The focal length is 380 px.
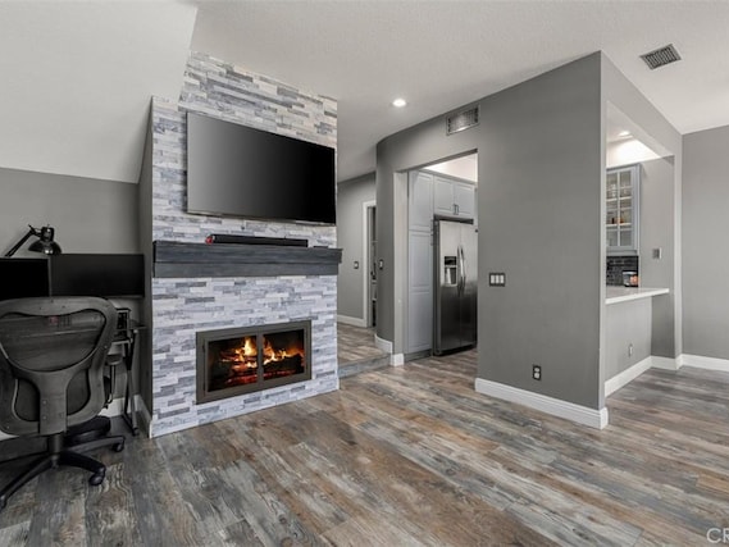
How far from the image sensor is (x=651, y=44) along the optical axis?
106 inches

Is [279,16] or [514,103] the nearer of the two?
[279,16]

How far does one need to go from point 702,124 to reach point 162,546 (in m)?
6.11

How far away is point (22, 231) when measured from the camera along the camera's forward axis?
9.52ft

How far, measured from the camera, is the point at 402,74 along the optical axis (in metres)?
3.24

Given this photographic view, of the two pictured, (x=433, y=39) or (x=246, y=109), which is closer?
(x=433, y=39)

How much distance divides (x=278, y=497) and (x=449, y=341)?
3.48 m

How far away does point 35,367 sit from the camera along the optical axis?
2.12m

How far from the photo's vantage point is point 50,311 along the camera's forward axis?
2.08 meters

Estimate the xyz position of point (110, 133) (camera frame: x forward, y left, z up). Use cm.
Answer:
(297, 192, 106)

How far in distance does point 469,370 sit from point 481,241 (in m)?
1.62

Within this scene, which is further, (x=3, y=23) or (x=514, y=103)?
(x=514, y=103)

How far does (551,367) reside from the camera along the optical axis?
3.12 m

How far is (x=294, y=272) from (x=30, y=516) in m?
2.17

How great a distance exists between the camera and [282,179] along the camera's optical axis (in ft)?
10.8

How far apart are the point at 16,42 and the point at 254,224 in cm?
173

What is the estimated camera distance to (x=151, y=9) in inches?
92.3

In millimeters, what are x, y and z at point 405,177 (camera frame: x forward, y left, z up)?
(4773, -521, 1205)

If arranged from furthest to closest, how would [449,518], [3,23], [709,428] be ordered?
1. [709,428]
2. [3,23]
3. [449,518]

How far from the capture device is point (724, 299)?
426 centimetres

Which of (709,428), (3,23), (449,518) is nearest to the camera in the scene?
(449,518)

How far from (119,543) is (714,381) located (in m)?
5.23

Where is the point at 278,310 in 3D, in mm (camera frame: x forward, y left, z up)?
(3395, 751, -327)
